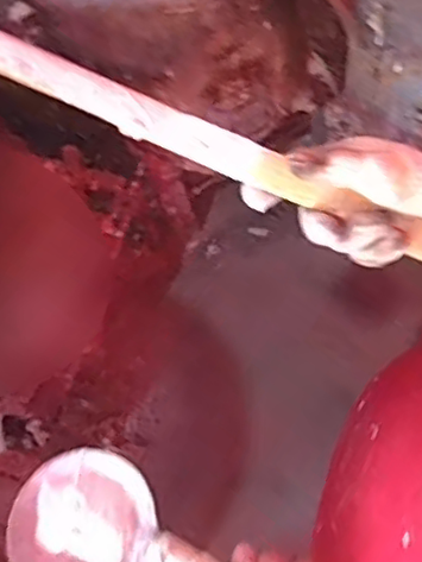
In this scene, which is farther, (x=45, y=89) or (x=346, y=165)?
(x=45, y=89)

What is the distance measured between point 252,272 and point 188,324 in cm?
16.8

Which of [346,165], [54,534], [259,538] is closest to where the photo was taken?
[346,165]

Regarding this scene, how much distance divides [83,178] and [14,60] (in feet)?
2.21

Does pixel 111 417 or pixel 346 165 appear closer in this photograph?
pixel 346 165

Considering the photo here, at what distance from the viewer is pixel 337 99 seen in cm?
118.1

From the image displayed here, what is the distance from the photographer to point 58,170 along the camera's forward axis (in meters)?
1.20

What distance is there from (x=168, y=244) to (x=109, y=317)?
0.19 m

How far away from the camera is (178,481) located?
4.596 feet

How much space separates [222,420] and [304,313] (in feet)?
0.87

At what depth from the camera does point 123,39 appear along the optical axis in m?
0.85

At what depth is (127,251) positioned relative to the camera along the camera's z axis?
1.50m

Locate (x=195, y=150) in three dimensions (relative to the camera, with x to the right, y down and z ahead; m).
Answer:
(-0.011, -0.096, 0.515)

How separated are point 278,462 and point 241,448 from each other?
3.01 inches

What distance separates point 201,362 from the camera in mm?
1470

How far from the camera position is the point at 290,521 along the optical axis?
1.38 meters

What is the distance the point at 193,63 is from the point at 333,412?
802 millimetres

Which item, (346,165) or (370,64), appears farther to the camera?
(370,64)

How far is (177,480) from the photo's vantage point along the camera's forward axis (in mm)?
1401

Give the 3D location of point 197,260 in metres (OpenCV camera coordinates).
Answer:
(-0.025, -0.045, 1.480)

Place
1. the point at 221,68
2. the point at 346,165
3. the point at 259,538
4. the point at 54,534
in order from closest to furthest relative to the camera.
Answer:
the point at 346,165, the point at 54,534, the point at 221,68, the point at 259,538

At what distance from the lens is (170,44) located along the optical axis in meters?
0.85

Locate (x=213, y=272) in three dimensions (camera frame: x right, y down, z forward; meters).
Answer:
(0.007, -0.020, 1.479)
